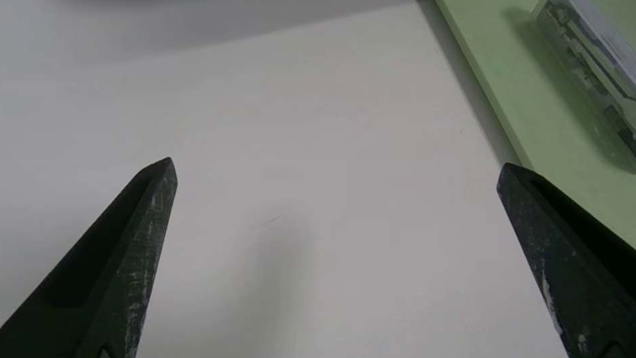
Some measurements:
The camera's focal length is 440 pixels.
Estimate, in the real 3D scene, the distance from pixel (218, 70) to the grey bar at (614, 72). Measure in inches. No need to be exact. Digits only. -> 9
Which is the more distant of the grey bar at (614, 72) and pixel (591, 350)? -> grey bar at (614, 72)
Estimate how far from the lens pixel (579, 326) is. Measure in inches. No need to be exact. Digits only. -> 3
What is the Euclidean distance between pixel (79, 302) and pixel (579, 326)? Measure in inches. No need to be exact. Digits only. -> 4
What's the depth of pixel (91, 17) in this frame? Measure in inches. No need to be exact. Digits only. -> 11
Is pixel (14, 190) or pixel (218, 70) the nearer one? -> pixel (14, 190)
